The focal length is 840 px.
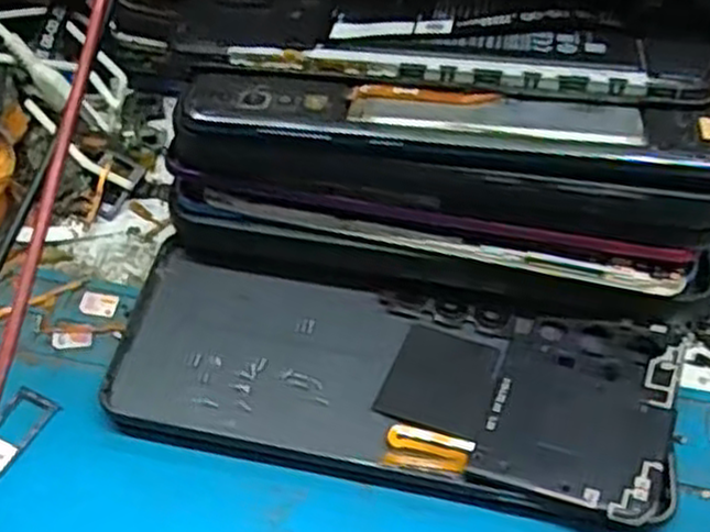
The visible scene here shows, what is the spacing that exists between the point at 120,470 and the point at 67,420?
0.081ft

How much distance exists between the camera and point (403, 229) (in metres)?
0.260

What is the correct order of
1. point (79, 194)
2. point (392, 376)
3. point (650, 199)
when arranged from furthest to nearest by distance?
point (79, 194) → point (392, 376) → point (650, 199)

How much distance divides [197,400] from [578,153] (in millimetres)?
127

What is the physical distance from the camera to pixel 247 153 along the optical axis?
0.250 meters

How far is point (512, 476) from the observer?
231 mm

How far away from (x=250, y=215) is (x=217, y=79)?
0.146 feet

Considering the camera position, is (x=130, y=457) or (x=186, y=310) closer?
(x=130, y=457)

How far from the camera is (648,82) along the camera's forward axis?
0.783 ft

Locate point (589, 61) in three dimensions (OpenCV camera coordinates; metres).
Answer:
(0.065, -0.057, 0.246)

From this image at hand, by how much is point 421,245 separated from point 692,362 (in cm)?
9.4

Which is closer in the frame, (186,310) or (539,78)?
(539,78)

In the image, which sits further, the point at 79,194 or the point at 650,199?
the point at 79,194

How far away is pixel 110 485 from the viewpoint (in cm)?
23.4

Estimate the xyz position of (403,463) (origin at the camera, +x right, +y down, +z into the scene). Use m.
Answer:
(0.013, 0.056, 0.237)

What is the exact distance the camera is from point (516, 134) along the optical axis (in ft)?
0.761

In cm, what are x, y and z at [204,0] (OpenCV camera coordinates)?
(-4.9, -8.7, 27.3)

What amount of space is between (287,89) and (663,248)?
0.117 metres

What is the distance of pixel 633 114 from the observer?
0.239m

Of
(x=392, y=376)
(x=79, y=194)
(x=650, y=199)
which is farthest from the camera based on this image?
(x=79, y=194)

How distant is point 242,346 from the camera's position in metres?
0.261

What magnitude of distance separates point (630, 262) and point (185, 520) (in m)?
0.148

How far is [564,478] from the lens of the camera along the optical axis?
0.229 meters
